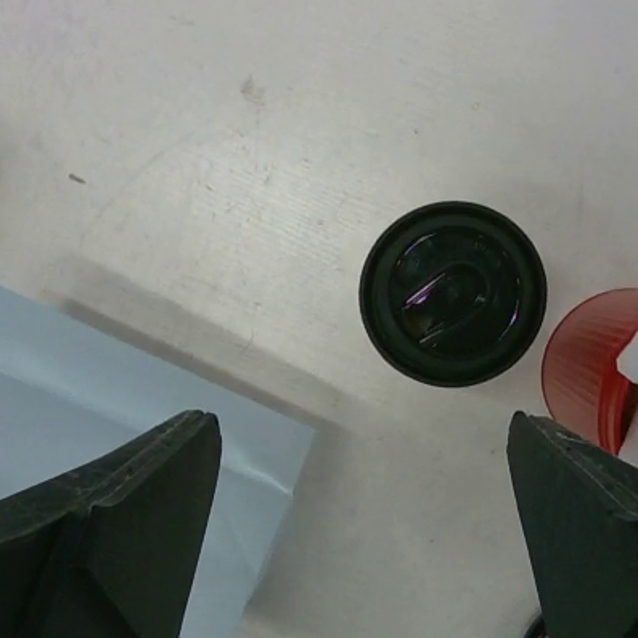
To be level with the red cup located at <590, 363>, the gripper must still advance 3.5 in.
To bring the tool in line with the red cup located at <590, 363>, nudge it right.
